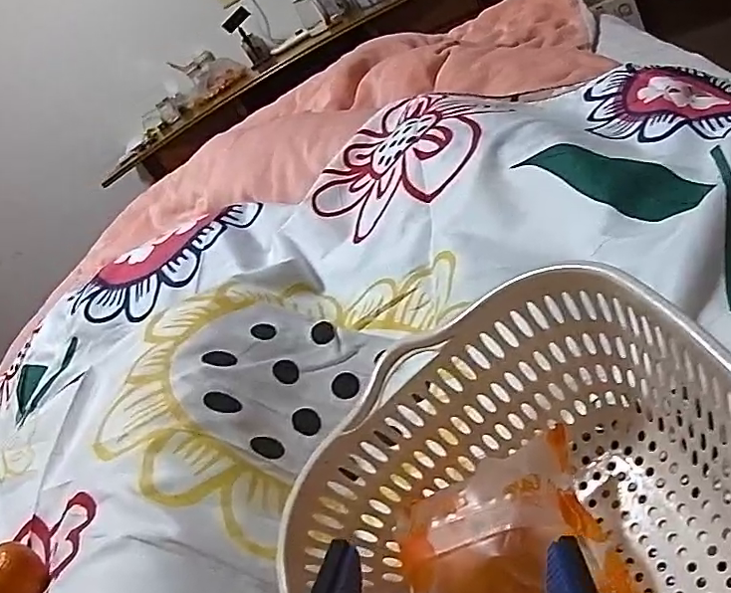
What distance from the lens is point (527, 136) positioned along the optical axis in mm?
442

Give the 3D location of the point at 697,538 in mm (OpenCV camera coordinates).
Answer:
(112, 80, 174)

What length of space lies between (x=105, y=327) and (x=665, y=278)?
0.476 metres

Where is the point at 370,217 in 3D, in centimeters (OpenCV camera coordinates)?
(0.4, -6.5, 50.0)

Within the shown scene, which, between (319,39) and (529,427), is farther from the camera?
(319,39)

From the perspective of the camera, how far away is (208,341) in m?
0.358

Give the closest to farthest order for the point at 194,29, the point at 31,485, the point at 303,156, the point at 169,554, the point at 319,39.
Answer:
the point at 169,554 < the point at 31,485 < the point at 303,156 < the point at 319,39 < the point at 194,29

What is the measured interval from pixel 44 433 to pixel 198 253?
23.7cm

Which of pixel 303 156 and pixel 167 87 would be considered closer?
pixel 303 156

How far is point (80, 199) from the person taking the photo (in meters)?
2.982

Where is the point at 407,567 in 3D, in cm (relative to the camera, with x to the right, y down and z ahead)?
(1.4, 9.7, 20.5)

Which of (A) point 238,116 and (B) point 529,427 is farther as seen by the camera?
(A) point 238,116

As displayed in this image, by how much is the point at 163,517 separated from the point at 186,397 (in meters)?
0.083

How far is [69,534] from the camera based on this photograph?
0.842 feet

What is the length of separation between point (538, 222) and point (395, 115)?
0.294 m

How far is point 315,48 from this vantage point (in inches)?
87.72

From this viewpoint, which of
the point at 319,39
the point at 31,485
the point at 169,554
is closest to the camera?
the point at 169,554

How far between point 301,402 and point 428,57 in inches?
31.93

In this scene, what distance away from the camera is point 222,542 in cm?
22.9

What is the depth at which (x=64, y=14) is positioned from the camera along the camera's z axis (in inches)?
97.81

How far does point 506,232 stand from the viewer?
378 mm

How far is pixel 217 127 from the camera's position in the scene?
2.489 m

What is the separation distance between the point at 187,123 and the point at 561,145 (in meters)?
2.268
